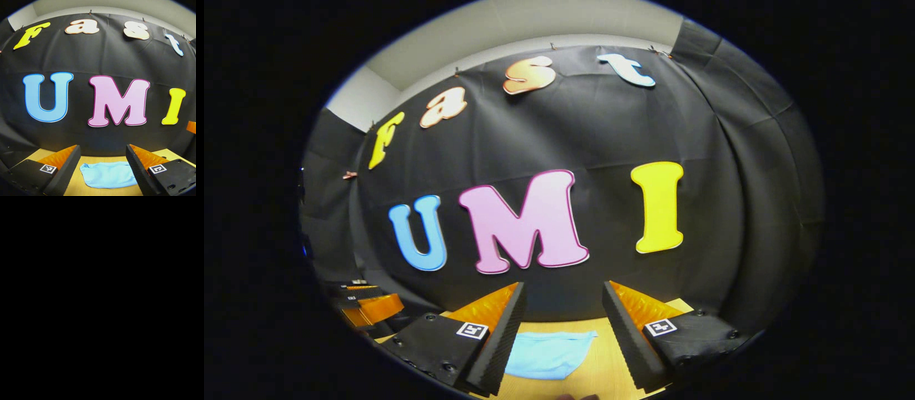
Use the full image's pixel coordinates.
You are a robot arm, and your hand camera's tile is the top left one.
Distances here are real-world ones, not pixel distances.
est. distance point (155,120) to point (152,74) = 31.9 centimetres
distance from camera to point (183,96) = 49.4 centimetres
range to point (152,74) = 50.1 centimetres
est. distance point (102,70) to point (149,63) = 30.1 centimetres
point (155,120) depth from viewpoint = 49.4 centimetres
